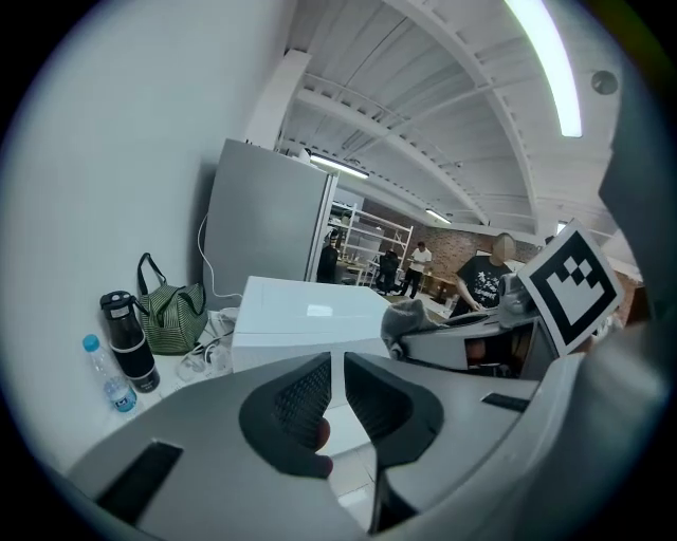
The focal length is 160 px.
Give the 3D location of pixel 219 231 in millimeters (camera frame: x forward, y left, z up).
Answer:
(572, 499, 142)

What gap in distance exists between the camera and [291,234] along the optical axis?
0.745 meters

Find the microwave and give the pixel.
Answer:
[302, 317]

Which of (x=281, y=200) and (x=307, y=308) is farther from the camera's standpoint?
(x=281, y=200)

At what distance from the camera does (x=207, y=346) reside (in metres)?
0.366

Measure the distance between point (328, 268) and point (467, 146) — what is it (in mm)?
2409

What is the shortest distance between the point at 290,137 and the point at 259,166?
2.388 metres

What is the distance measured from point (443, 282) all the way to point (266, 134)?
14.358 feet

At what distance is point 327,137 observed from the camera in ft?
6.841

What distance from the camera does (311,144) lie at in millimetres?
2330

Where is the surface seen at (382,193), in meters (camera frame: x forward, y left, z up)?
(3.315, -0.972, 1.606)

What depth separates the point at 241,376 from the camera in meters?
0.062

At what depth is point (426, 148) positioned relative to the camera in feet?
5.933

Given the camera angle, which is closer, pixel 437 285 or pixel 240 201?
pixel 240 201

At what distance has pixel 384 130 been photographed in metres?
1.666

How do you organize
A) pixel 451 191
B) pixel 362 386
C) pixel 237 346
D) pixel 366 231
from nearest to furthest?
pixel 362 386
pixel 237 346
pixel 451 191
pixel 366 231

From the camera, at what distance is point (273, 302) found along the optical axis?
1.113 feet

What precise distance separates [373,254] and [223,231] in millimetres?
3166
